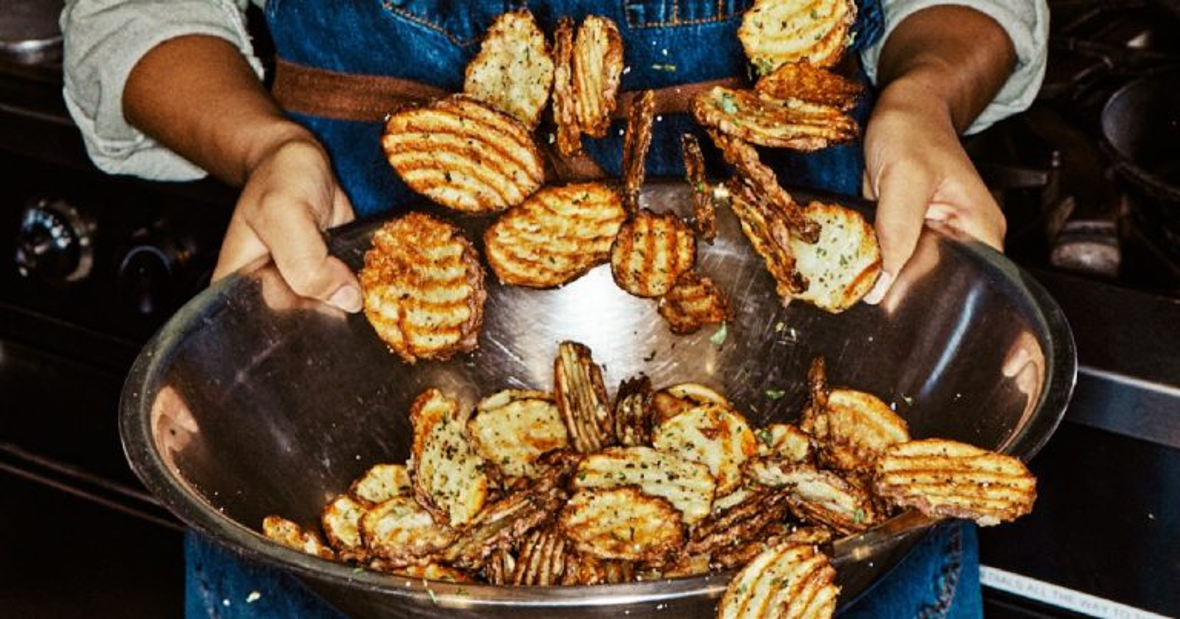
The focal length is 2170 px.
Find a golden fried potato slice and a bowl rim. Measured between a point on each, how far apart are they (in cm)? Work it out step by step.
Golden fried potato slice: at (773, 120), depth ≈ 95.4 cm
Bowl rim: at (526, 598), depth ≈ 79.9 cm
Offset in the image plane ≈ 21.6 cm
Depth offset = 95.4 − 79.9 = 15.5 cm
Straight-line distance = √(offset in the image plane² + depth offset²) = √(21.6² + 15.5²) = 26.6 cm
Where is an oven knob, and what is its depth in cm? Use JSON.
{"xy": [154, 269], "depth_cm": 141.2}
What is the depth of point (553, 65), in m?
1.01
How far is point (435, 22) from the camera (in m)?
1.11
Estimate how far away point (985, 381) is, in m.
0.95
